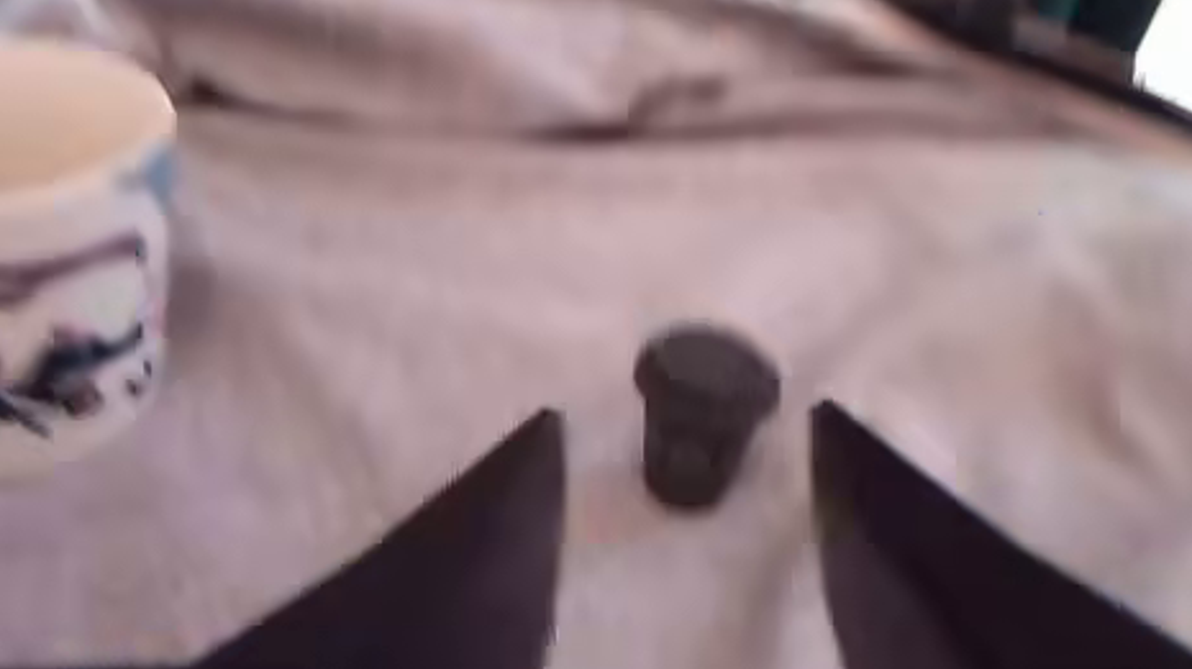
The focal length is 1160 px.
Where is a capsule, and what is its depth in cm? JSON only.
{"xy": [703, 408], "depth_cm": 27.0}
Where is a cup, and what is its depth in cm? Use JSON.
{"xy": [1, 237], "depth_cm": 23.1}
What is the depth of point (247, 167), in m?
0.392
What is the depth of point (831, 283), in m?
0.383
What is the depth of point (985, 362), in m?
0.353
